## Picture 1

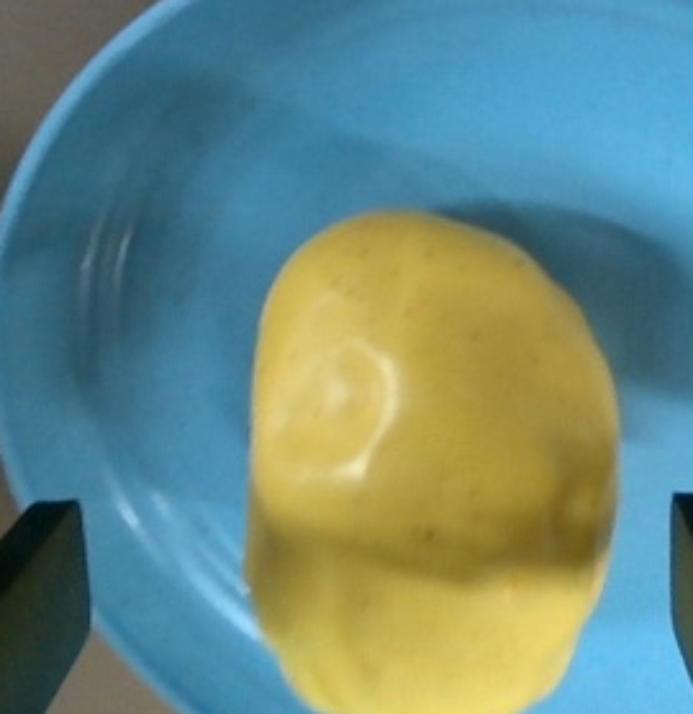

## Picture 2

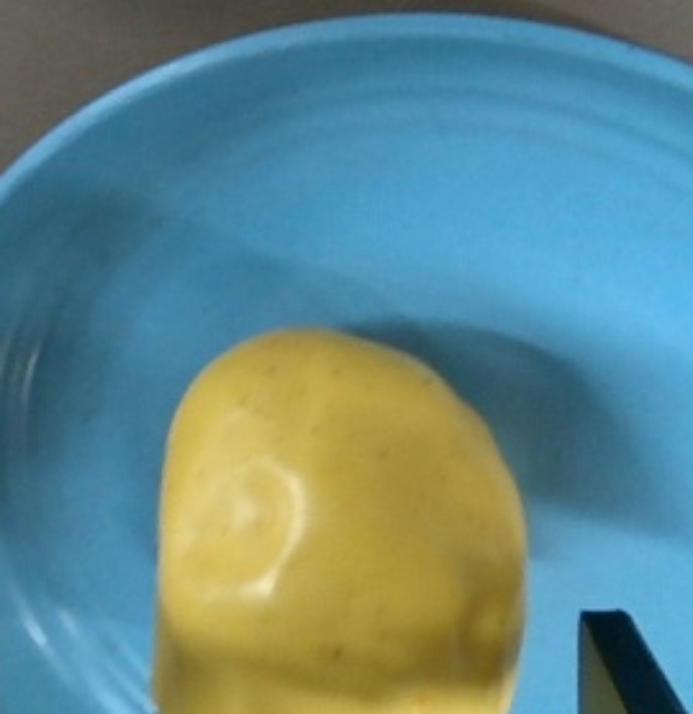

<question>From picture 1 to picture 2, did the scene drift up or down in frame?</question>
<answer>down</answer>
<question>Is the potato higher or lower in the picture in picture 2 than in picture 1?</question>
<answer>lower</answer>
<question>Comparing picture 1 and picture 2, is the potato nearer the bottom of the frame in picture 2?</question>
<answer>yes</answer>
